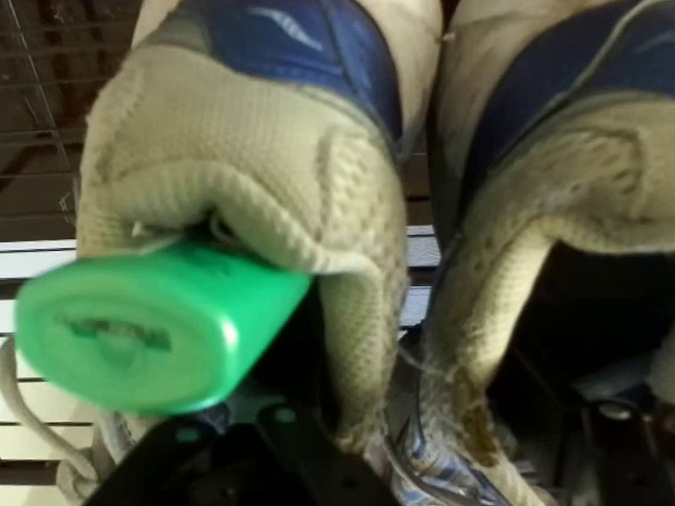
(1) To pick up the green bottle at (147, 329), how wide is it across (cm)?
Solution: About 2.8 centimetres
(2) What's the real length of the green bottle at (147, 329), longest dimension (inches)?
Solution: About 1.9 inches
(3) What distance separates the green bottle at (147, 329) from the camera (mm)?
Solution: About 101 millimetres
